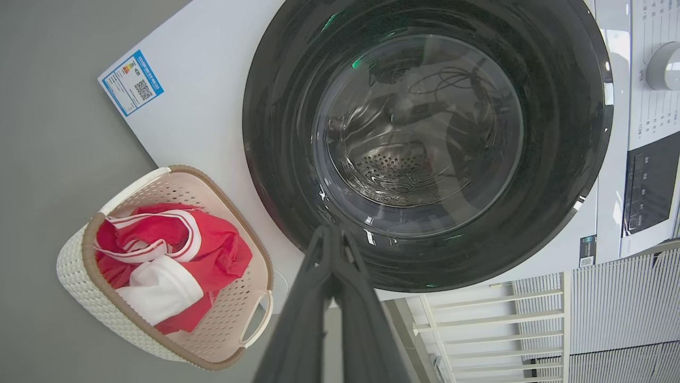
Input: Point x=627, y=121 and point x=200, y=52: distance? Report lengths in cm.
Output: roughly 54.2 cm
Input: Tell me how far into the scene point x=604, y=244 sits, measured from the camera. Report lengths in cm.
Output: It's about 37.8 cm away.
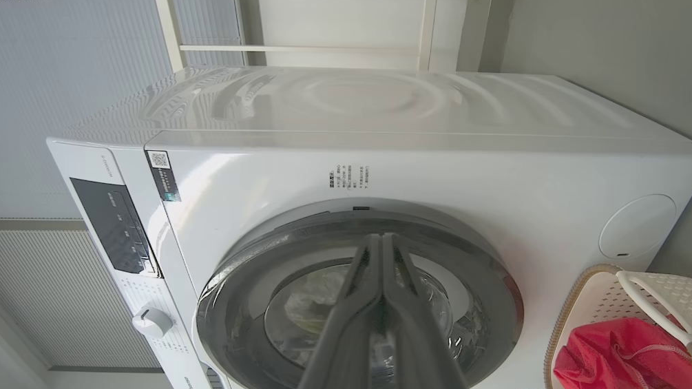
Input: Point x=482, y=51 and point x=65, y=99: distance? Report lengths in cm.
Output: roughly 126.8 cm
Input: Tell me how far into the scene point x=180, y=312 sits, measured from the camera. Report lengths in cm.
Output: It's about 51.7 cm away.
